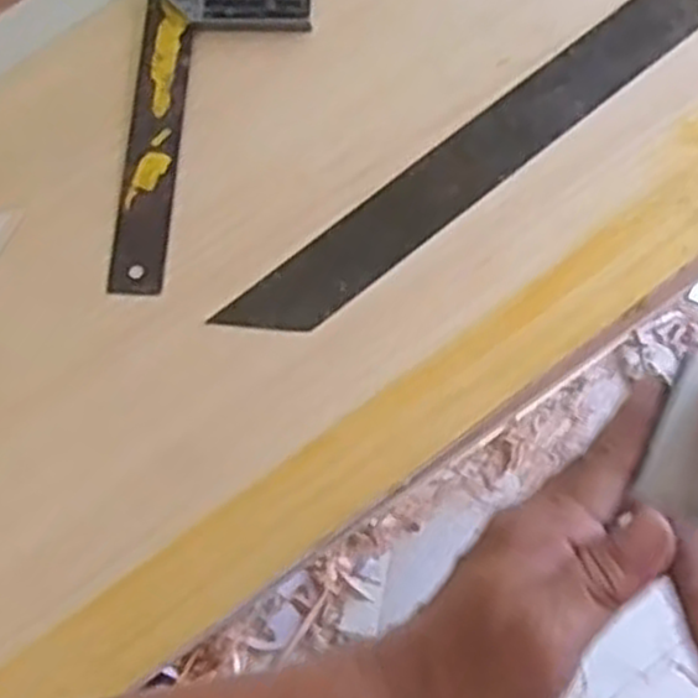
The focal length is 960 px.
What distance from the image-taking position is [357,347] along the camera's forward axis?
645mm

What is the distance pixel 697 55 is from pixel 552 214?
6.67 inches

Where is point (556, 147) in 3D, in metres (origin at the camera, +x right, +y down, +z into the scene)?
(0.148, -0.144, 0.672)

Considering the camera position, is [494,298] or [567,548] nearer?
[567,548]

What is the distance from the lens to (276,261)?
0.67 m

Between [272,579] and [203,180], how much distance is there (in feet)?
0.93

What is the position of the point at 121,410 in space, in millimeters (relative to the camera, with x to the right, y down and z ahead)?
(-148, 40, 647)

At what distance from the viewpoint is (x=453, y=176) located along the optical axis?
67.5cm

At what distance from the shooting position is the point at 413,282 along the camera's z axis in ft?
2.14

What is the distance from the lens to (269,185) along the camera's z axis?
27.24 inches

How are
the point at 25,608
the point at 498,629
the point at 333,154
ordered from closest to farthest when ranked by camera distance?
1. the point at 498,629
2. the point at 25,608
3. the point at 333,154

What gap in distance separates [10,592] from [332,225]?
315mm

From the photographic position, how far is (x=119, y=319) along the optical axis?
670mm

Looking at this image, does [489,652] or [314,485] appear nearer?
[489,652]

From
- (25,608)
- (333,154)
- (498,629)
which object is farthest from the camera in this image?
(333,154)

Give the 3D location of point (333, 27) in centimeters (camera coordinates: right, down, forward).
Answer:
(-1.1, -24.3, 72.2)

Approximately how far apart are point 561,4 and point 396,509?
0.39 metres

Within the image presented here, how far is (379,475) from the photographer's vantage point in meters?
0.63

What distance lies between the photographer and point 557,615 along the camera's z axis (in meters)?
0.33

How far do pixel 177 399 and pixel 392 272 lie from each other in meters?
0.17

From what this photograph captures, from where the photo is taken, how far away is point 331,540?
0.62 metres

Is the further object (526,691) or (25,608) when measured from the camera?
(25,608)

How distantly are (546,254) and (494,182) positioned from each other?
0.06 meters
